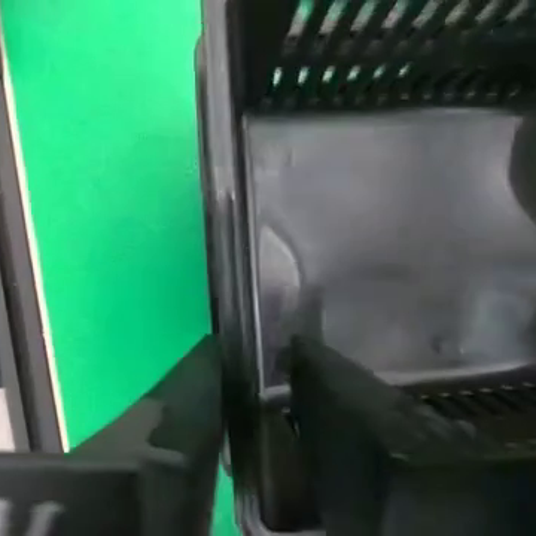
According to the wrist camera, the black basket @ (442, 143) sits relative to the claw's center line at 3.8 cm up.
Centering the tool tip on the black basket @ (442, 143) calls for a sideways translation of 7.7 cm right.
Looking down the gripper's axis, the fingertips are behind the black basket @ (442, 143) by 8.7 cm.
